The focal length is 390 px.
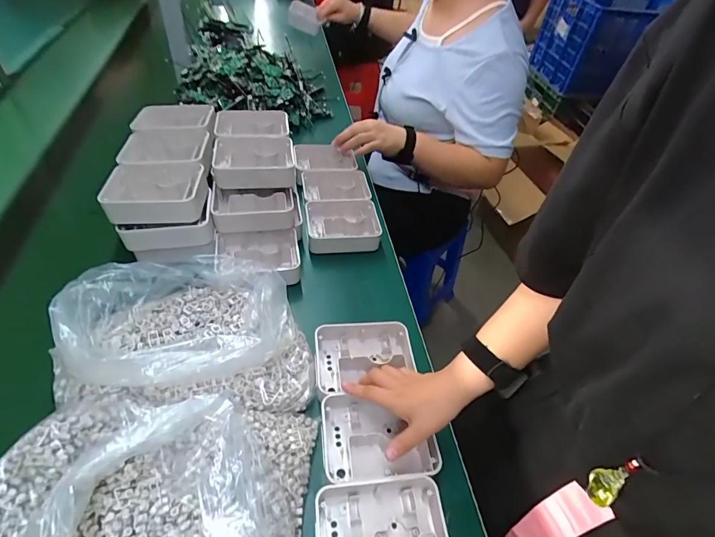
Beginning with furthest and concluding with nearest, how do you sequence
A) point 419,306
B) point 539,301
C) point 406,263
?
1. point 419,306
2. point 406,263
3. point 539,301

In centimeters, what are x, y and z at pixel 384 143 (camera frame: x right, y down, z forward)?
(5.4, -25.2, 79.3)

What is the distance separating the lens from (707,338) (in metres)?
0.179

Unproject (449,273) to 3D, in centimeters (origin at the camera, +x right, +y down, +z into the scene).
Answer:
(33.8, 1.7, 144.9)

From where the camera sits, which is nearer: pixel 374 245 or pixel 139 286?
pixel 139 286

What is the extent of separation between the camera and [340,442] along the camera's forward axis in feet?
1.527

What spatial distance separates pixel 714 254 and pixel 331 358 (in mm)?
430

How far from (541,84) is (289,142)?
5.829ft

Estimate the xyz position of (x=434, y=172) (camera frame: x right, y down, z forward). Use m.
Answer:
(0.177, -0.219, 0.902)

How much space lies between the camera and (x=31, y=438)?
0.377 metres

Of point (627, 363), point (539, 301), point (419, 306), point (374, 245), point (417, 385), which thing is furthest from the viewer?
point (419, 306)

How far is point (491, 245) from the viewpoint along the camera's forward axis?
1.339 metres

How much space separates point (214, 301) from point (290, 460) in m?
0.253

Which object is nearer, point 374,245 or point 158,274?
point 158,274

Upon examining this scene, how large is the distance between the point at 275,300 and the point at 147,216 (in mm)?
215

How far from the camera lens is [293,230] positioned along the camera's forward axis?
642 millimetres

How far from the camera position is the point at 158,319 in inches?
20.96

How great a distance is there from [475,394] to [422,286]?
87.9 cm

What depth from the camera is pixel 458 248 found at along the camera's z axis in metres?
1.414

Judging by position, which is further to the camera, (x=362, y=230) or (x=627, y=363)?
(x=362, y=230)

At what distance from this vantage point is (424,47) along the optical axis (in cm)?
84.9

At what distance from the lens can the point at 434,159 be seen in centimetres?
85.3

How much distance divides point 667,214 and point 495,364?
0.221 meters
